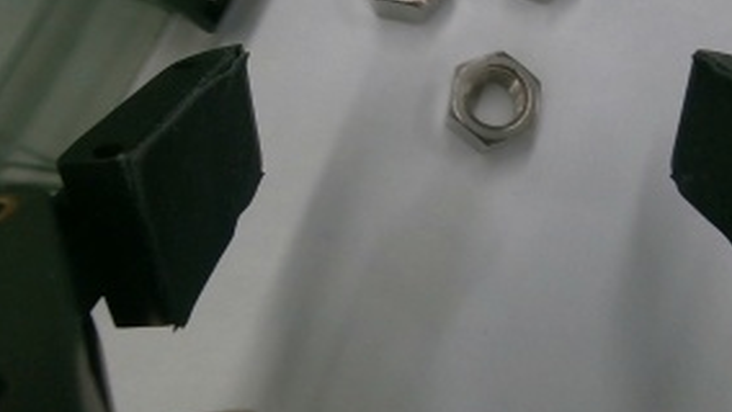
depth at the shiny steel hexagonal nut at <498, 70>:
13.7 centimeters.
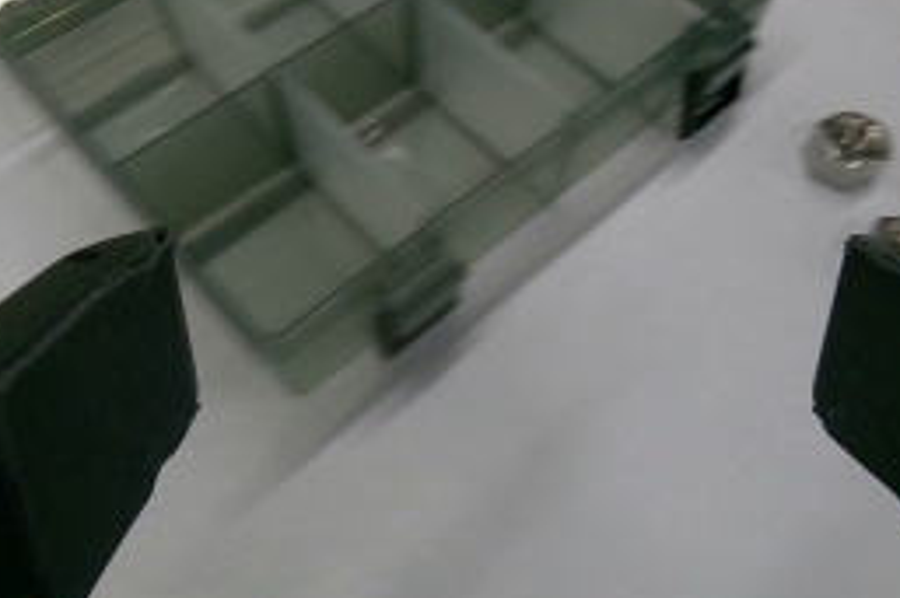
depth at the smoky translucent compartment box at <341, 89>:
22.3 centimeters.
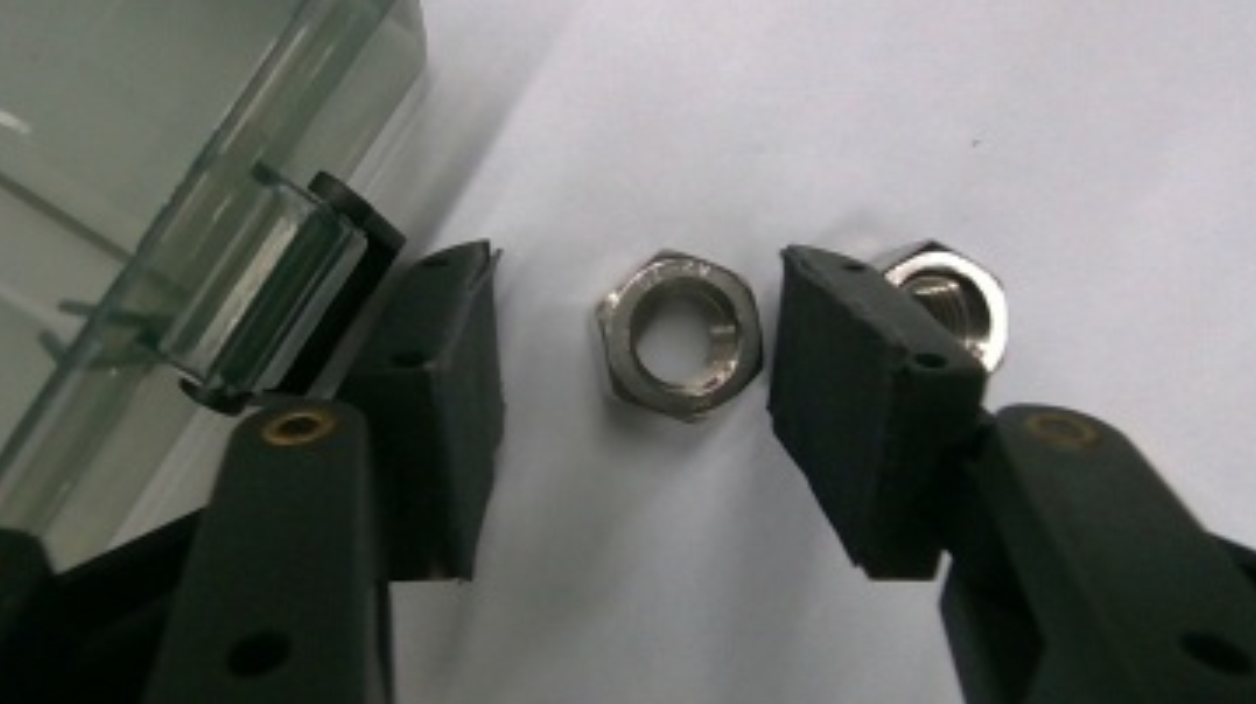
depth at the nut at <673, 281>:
9.8 centimeters.
